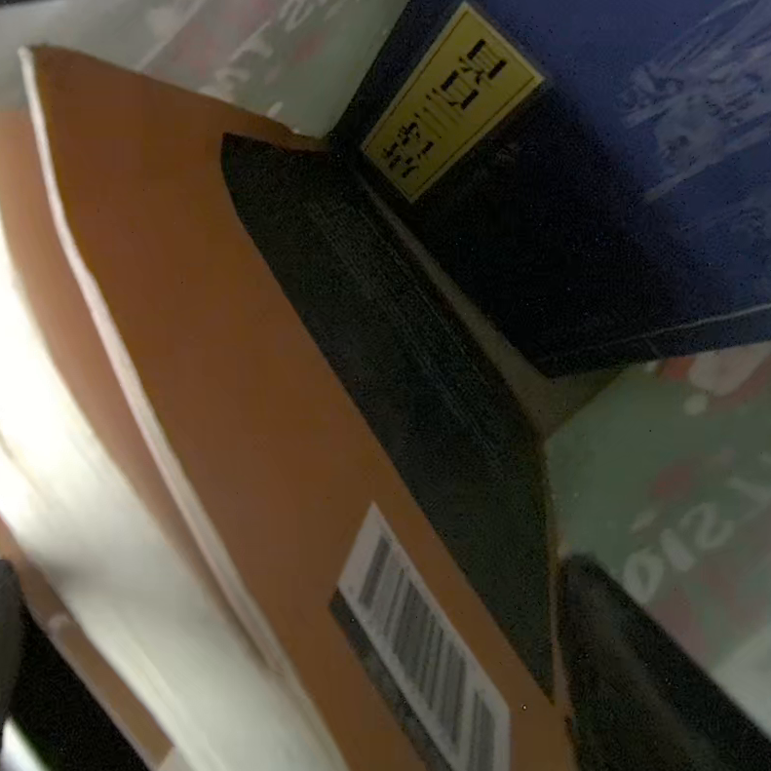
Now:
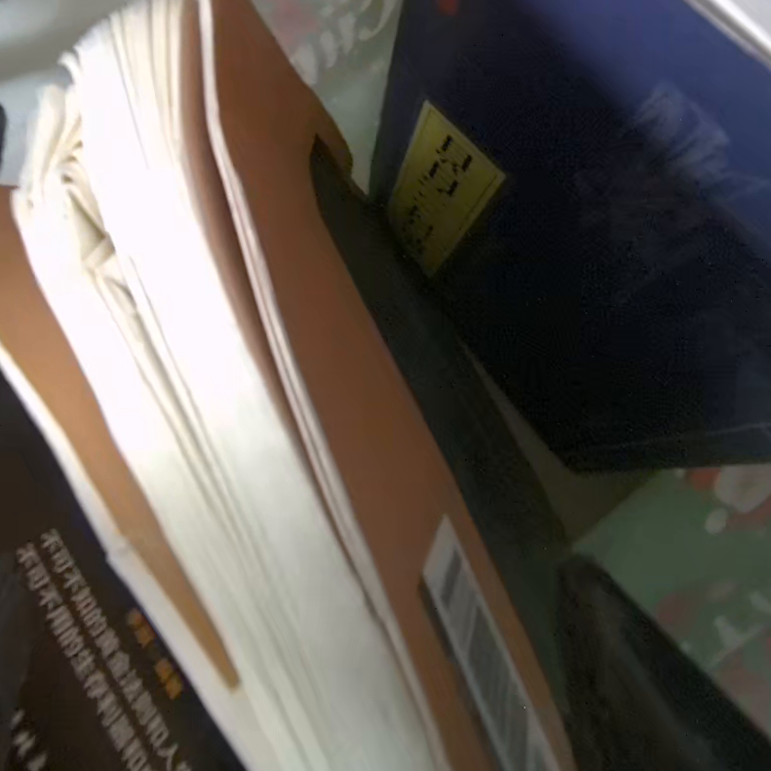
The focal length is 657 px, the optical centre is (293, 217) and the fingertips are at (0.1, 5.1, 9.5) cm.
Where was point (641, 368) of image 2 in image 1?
[660, 262]
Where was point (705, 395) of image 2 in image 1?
[726, 281]
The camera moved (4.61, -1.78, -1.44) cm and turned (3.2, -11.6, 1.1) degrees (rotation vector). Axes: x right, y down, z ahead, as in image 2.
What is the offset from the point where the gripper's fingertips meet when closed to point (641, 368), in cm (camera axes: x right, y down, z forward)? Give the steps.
Match in image 1: (660, 262)
Lens distortion: small
With the camera's turn undone = (660, 262) rotated by (-3.2, 11.6, -1.1) degrees = (864, 299)
Parallax in x = 864 - 641 = 223 px
Pixels from centre = 864 - 293 = 571 px
Depth = (focal length * move right - pixels from centre * move ahead) / parallax = (657 * 4.61 - 571 * (-1.44)) / 223 = (3028.77 - (-822.24)) / 223 = 3851.01 / 223 = 17.3 cm
Right of the camera ~ 9.2 cm
Down from the camera ~ 3.7 cm
From the fingertips = (right, down, depth) - fingertips = (9.2, 3.7, 17.3) - (0.1, 5.1, 9.5) = (9.1, -1.4, 7.8) cm
Would closing now pinch that exact spot? no
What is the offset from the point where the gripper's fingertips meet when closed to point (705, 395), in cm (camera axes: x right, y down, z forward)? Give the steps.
Match in image 1: (726, 281)
Lens distortion: small
With the camera's turn undone = (726, 281) rotated by (-3.2, 11.6, -1.1) degrees = (956, 322)
Parallax in x = 956 - 705 = 251 px
Pixels from centre = 956 - 293 = 663 px
Depth = (focal length * move right - pixels from centre * move ahead) / parallax = (657 * 4.61 - 663 * (-1.44)) / 251 = (3028.77 - (-954.72)) / 251 = 3983.49 / 251 = 15.9 cm
Right of the camera ~ 10.0 cm
Down from the camera ~ 4.0 cm
From the fingertips = (right, down, depth) - fingertips = (10.0, 4.0, 15.9) - (0.1, 5.1, 9.5) = (9.9, -1.1, 6.4) cm
Would closing now pinch that exact spot? no
